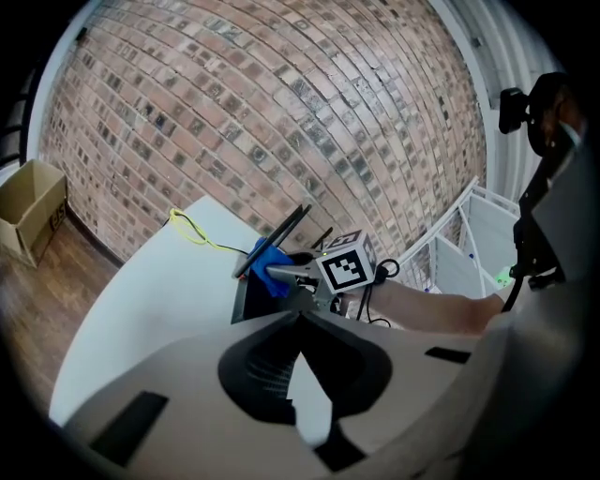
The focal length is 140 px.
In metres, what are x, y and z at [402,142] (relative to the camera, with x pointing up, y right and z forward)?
(0.393, 0.434, 0.446)

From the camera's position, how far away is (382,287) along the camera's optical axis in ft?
0.71

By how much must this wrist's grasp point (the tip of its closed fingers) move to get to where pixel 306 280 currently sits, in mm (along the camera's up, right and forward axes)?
(-25, 5, 132)

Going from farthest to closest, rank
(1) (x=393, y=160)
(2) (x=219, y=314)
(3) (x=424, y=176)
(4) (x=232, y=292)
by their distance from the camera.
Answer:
(3) (x=424, y=176)
(1) (x=393, y=160)
(4) (x=232, y=292)
(2) (x=219, y=314)

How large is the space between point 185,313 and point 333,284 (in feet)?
0.78

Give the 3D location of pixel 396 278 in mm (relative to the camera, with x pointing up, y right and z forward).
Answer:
(-332, 759, 948)

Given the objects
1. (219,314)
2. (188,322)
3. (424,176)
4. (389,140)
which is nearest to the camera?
(188,322)

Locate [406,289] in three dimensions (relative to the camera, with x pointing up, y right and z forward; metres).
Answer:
(-0.094, 0.191, 0.206)

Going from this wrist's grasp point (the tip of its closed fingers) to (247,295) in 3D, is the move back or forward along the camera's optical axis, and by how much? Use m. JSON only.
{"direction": "forward", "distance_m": 0.133}

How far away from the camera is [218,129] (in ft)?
1.12

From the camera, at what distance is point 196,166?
0.38 m

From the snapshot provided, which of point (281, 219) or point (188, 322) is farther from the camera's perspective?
point (281, 219)

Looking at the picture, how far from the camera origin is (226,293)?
0.26m

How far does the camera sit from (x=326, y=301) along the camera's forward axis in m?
0.23

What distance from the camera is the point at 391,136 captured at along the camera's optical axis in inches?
16.88

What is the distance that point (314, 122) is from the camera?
38.2 cm

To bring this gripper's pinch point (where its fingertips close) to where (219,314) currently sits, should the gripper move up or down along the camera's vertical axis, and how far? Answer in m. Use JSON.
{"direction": "down", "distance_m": 0.089}

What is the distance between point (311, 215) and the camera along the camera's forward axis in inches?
21.77

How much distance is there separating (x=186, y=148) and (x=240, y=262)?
418 mm

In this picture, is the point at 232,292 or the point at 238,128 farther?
the point at 238,128

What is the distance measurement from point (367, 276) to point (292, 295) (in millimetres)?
228

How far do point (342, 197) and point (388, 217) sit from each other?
11.58 inches

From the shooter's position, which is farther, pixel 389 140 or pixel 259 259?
pixel 389 140

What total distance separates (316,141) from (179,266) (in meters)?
0.51

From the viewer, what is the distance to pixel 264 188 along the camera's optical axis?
1.542 ft

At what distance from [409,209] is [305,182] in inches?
22.84

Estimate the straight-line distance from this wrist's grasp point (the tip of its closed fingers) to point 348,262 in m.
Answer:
0.10
